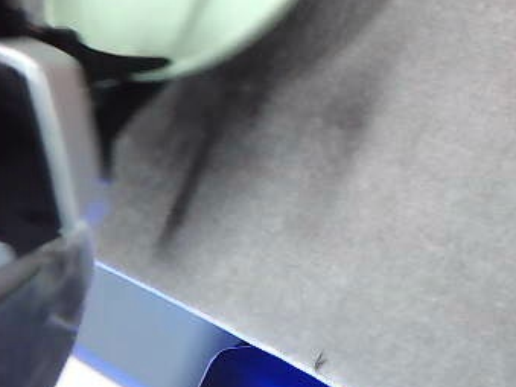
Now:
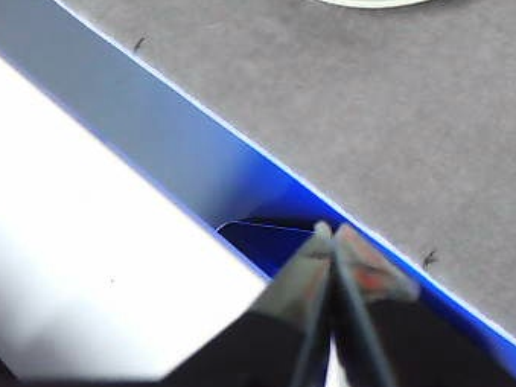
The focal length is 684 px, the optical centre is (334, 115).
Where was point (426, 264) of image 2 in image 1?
[318, 368]
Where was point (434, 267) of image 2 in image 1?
[326, 370]
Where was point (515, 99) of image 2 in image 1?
[368, 188]
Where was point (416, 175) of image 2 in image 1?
[294, 283]
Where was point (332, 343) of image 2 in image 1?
on the gripper
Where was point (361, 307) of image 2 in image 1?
on the gripper
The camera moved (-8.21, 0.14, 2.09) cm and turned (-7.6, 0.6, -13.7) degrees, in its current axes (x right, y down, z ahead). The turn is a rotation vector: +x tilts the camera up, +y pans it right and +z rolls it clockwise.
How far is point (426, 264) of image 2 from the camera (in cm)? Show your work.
Same point in image 1: (318, 368)
Lens distortion: small
Without the rotation = (318, 368) rotated by (7.6, -0.6, 13.7) degrees = (265, 259)
Disparity in x = 265 − 426 = -161 px
Pixels from centre = 265 − 334 = -69 px
Depth = (focal length × move right − pixels from centre × move ahead) / disparity = (684 × (-8.21) − (-69) × 2.09) / (-161) = (-5615.64 − (-144.21)) / (-161) = -5471.43 / (-161) = 34.0 cm
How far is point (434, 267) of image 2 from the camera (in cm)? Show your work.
Same point in image 1: (326, 370)
Lens distortion: small
Without the rotation = (326, 370) rotated by (7.6, -0.6, 13.7) degrees = (272, 262)
Disparity in x = 272 − 434 = -162 px
Pixels from centre = 272 − 334 = -62 px
Depth = (focal length × move right − pixels from centre × move ahead) / disparity = (684 × (-8.21) − (-62) × 2.09) / (-162) = (-5615.64 − (-129.58)) / (-162) = -5486.06 / (-162) = 33.9 cm
